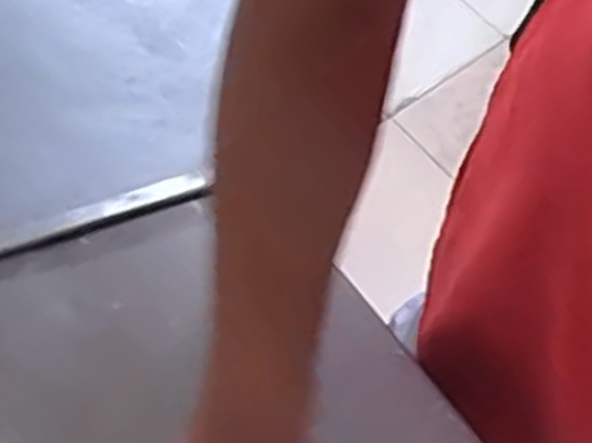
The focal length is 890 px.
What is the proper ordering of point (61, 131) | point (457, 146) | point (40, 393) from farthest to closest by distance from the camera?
point (457, 146) → point (61, 131) → point (40, 393)

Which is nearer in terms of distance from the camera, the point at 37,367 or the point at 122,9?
the point at 37,367

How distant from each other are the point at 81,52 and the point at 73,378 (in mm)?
253

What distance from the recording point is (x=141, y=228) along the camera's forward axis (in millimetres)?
618

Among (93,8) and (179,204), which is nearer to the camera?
(179,204)

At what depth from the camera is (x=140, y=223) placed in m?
0.618

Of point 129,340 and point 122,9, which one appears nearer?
point 129,340

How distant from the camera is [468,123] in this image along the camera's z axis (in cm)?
158.1

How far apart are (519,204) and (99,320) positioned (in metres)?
0.281

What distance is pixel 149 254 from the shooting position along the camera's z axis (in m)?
0.611

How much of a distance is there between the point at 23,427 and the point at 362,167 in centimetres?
27.8

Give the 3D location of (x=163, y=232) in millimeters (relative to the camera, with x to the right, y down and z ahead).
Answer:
(-93, 8, 617)

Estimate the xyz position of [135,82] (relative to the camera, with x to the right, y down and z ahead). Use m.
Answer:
(-0.121, -0.105, 0.663)

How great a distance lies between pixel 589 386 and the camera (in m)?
0.448

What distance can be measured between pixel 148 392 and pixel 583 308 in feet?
0.904

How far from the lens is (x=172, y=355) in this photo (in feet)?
1.905

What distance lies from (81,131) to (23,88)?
62 millimetres

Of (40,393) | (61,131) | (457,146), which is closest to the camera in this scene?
(40,393)

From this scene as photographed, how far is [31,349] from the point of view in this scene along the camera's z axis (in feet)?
1.904

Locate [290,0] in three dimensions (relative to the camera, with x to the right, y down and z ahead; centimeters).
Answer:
(-0.2, -9.9, 39.6)

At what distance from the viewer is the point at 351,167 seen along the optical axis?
451mm

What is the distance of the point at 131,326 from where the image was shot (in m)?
0.590

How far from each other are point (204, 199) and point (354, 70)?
22.6 cm
